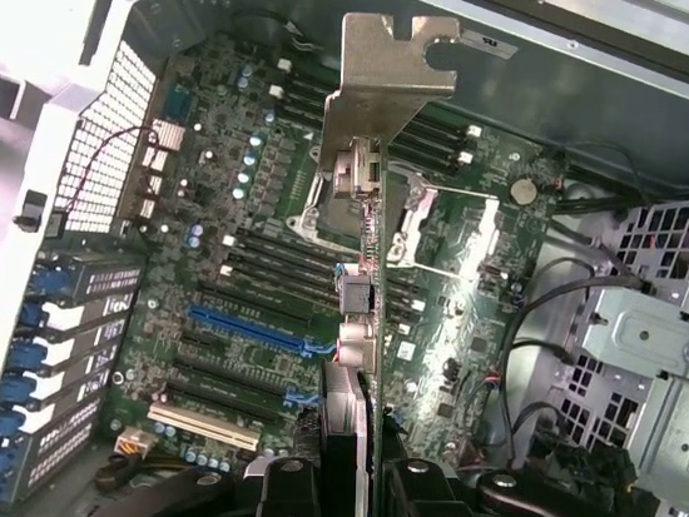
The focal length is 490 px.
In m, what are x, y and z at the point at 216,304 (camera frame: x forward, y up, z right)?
(0.373, -0.036, -0.098)

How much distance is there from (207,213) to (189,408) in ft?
0.497

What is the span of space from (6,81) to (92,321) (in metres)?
0.187

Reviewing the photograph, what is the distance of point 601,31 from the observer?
238 mm

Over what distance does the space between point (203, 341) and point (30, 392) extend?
13.2 centimetres

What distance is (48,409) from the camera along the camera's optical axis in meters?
0.275

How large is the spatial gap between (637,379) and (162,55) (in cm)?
37.6

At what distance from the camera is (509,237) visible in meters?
0.387

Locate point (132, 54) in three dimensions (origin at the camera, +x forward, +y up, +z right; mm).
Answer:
(283, 118, -123)

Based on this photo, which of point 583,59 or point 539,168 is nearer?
point 583,59

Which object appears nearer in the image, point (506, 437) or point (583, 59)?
point (583, 59)

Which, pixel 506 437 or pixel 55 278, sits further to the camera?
pixel 506 437

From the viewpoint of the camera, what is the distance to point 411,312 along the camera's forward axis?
1.239 feet

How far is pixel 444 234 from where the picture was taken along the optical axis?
0.384 metres

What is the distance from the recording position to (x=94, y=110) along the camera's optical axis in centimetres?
23.9

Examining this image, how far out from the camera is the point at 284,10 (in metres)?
0.307

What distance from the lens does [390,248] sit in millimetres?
385
